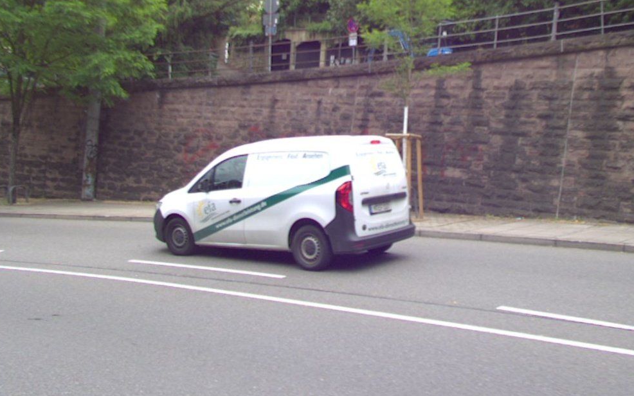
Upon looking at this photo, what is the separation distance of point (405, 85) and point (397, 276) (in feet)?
22.2

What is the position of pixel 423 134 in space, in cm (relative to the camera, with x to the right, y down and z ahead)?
(270, -158, 1600)

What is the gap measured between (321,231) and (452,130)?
26.1 feet

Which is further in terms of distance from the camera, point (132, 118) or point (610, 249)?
point (132, 118)

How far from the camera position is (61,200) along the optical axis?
21.6m

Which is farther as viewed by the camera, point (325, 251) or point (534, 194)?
point (534, 194)

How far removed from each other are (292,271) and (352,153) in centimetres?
178

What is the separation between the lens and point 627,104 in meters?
13.0

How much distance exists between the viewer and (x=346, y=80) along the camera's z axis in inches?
684

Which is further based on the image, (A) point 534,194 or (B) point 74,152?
(B) point 74,152

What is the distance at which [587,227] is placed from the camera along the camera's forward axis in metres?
11.8

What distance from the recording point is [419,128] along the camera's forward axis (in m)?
16.0

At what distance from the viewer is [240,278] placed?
8.40 metres

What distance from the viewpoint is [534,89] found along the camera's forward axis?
14.4 meters

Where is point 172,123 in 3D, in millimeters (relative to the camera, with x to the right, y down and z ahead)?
(-4431, -2250, 20178)

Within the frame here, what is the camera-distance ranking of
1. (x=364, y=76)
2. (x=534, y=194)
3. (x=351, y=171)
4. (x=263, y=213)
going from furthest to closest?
1. (x=364, y=76)
2. (x=534, y=194)
3. (x=263, y=213)
4. (x=351, y=171)

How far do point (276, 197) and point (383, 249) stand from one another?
1.80 meters

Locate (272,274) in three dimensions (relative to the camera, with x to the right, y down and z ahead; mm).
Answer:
(-583, 987, 8661)

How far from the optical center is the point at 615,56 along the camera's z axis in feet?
43.6

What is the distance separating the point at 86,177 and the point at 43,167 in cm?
204

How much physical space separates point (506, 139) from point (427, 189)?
20.5 feet

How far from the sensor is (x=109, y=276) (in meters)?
8.88

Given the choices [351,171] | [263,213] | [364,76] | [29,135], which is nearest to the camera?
[351,171]
